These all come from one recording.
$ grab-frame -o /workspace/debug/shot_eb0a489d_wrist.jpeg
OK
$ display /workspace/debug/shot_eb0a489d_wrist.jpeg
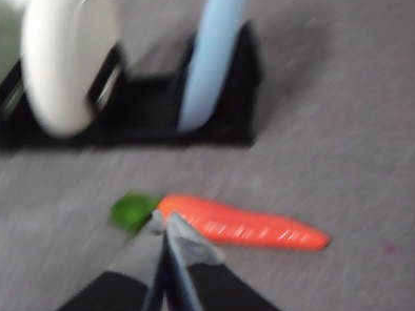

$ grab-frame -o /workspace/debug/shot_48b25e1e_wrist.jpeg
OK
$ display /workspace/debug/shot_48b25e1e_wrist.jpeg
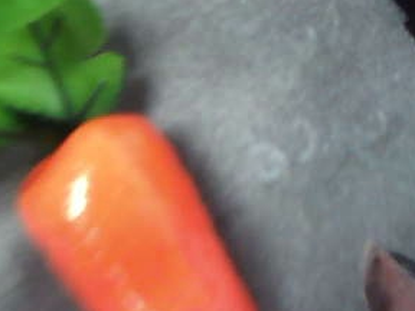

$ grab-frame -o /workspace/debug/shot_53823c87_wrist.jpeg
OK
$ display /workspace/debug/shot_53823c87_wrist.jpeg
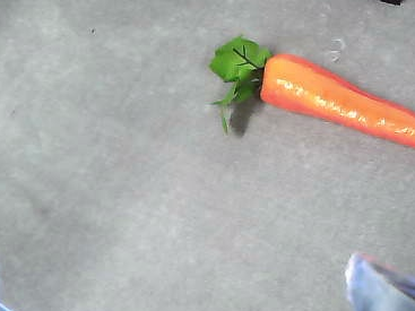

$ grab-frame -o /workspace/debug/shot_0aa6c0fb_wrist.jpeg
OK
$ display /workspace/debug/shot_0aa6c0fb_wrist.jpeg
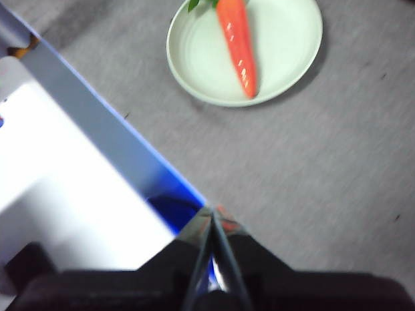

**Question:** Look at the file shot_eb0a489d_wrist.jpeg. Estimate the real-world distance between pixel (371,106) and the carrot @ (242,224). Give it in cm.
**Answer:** 19.0 cm

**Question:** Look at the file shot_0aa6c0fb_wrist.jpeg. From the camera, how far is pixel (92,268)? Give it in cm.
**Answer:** 35.7 cm

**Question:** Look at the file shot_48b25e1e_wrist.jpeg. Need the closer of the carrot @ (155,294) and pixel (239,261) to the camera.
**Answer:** the carrot @ (155,294)

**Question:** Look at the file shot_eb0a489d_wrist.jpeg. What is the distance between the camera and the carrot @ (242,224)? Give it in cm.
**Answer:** 39.1 cm

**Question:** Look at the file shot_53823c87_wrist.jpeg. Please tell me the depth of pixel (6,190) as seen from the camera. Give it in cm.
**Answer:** 43.3 cm

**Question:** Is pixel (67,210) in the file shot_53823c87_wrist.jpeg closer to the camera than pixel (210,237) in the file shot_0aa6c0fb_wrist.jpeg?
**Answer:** no

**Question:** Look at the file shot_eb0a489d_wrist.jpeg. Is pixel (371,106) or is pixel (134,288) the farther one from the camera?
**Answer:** pixel (371,106)

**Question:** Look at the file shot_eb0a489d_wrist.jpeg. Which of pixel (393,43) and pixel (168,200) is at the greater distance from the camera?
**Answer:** pixel (393,43)

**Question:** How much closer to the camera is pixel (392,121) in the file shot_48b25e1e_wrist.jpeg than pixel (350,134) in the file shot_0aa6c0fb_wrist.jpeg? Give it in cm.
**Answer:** 14.4 cm

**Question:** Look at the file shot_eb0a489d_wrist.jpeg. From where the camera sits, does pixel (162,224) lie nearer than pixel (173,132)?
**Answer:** yes

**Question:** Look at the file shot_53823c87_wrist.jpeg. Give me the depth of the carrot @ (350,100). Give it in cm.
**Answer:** 37.1 cm

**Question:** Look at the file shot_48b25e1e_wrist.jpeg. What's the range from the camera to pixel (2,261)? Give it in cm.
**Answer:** 16.9 cm

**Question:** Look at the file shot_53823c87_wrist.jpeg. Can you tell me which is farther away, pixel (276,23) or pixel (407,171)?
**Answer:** pixel (276,23)

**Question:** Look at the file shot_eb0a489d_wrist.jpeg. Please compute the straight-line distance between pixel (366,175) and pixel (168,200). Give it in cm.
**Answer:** 17.3 cm

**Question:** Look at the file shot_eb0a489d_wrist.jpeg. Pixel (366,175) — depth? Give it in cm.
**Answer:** 42.7 cm

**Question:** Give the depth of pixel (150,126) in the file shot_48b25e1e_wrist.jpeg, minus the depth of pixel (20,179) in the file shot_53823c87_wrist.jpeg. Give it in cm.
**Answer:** -28.0 cm

